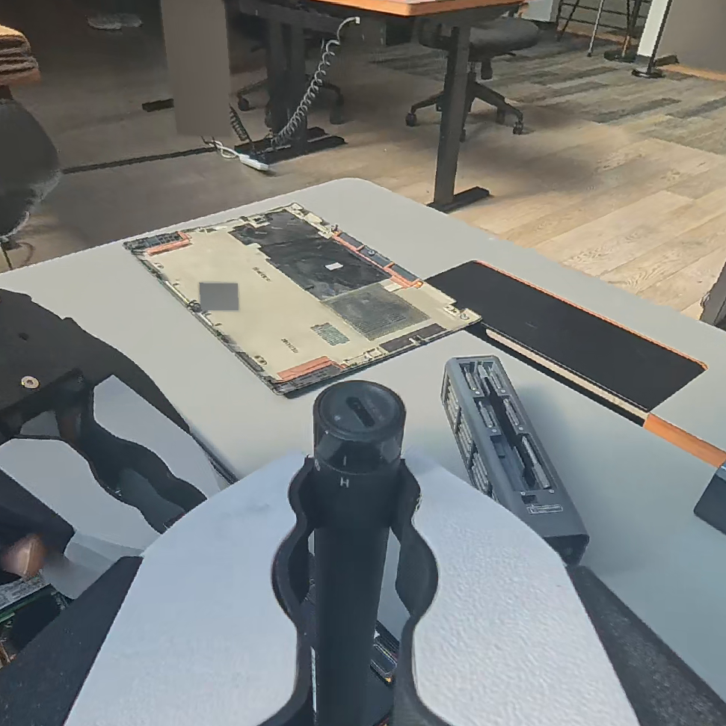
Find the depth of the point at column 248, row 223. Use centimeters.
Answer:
73.1
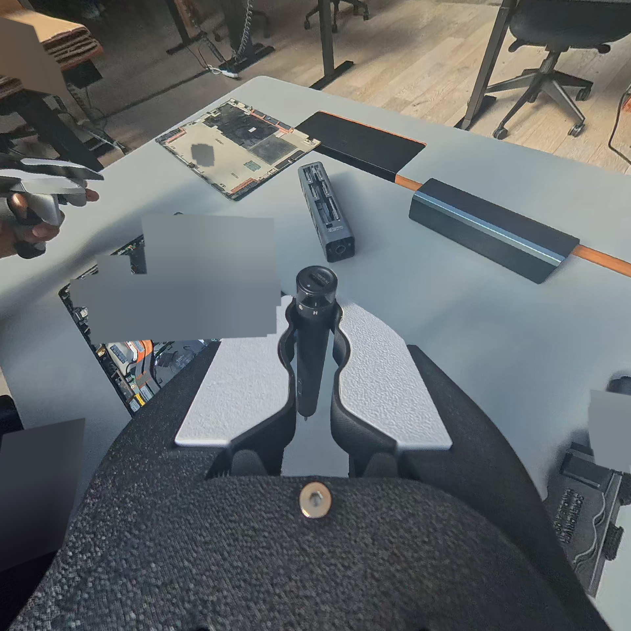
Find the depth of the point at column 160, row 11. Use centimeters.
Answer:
398.4
